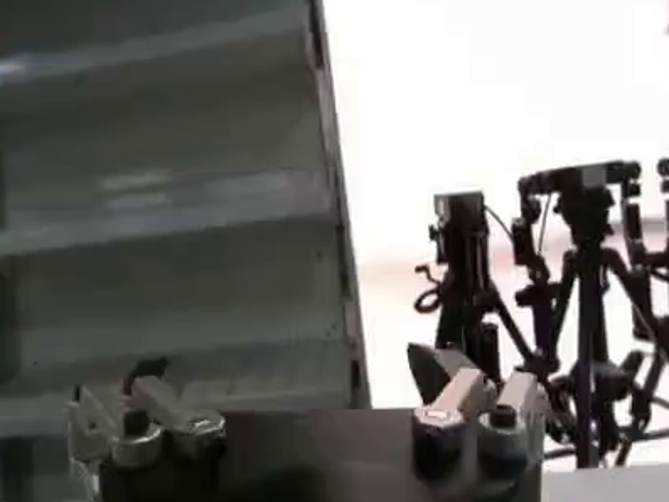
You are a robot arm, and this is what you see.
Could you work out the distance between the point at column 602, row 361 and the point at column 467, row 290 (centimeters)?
32 centimetres
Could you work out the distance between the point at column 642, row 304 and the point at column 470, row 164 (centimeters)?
53 centimetres
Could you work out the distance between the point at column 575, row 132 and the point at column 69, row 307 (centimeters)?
141 centimetres
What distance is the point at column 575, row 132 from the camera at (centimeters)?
152 centimetres
